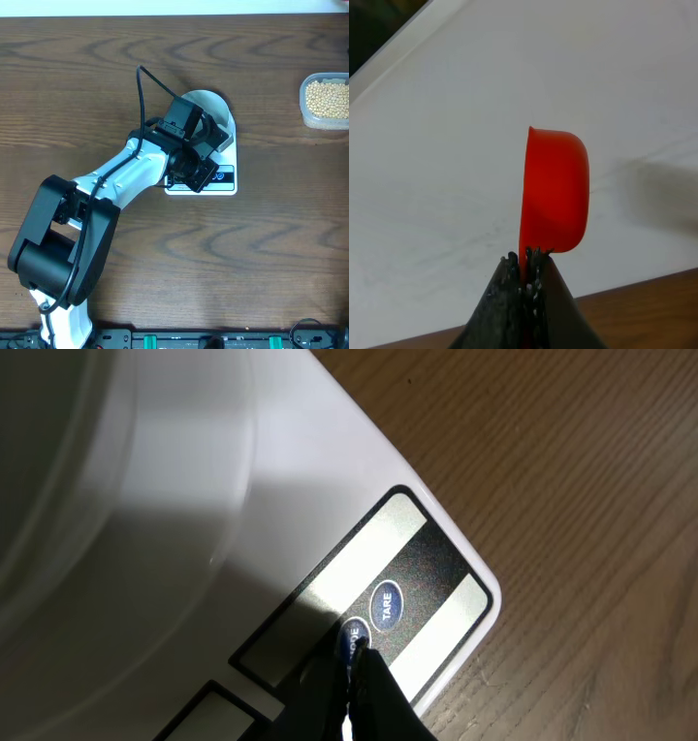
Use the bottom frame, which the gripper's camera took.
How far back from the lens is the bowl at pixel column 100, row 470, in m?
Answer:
approximately 0.071 m
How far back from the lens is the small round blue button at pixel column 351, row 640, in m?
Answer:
approximately 0.101 m
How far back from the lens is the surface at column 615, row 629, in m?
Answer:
approximately 0.158 m
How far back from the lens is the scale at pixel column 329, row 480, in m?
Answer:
approximately 0.096 m
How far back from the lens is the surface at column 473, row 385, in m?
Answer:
approximately 0.134 m
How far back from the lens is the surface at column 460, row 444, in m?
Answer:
approximately 0.133 m
